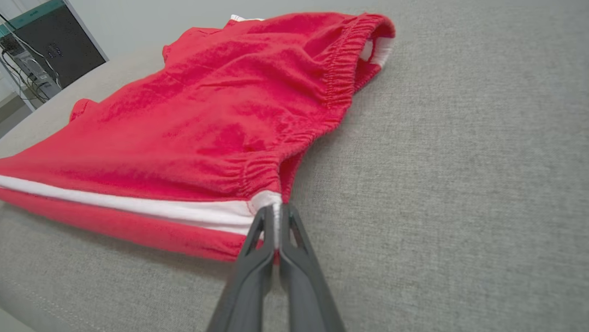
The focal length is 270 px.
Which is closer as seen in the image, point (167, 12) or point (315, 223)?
point (315, 223)

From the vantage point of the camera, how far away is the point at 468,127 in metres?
0.156

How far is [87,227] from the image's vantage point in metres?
0.154

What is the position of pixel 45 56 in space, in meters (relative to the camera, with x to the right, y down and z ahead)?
(-1.072, -0.472, 1.037)

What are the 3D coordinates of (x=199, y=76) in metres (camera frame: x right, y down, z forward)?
(-0.086, -0.080, 0.235)

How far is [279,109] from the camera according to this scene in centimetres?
17.6

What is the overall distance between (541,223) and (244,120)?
155 millimetres

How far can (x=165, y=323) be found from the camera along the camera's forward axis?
125mm

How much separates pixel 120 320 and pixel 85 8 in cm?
99.1

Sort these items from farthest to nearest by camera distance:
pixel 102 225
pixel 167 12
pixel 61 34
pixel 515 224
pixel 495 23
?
1. pixel 61 34
2. pixel 167 12
3. pixel 495 23
4. pixel 102 225
5. pixel 515 224

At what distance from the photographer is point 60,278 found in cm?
15.6

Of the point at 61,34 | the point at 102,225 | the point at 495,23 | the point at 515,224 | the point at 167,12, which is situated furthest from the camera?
the point at 61,34

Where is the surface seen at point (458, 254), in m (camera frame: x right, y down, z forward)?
(0.067, 0.037, 0.116)

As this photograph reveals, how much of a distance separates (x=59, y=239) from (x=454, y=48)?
0.321 m

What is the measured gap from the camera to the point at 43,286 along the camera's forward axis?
15.5 cm

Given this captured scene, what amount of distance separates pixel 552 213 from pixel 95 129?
12.02 inches

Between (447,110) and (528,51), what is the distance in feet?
0.279

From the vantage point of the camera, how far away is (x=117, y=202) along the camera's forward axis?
0.149 metres

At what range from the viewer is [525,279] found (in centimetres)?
10.4

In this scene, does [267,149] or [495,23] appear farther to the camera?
[495,23]

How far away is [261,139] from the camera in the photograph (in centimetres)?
15.6

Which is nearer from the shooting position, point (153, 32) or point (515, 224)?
point (515, 224)

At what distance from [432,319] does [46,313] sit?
0.680ft
